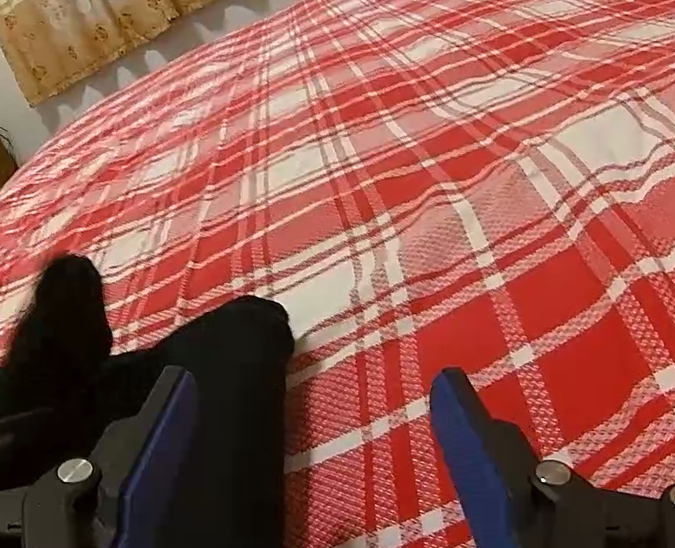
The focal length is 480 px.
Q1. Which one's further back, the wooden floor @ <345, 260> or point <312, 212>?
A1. The camera can't see the wooden floor from here.

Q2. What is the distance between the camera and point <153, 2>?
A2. ~184 cm.

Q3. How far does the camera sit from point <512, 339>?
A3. ~16 cm.

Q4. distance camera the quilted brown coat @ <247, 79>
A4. This photo doesn't show any quilted brown coat.

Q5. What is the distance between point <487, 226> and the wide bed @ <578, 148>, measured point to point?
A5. ~6 cm.

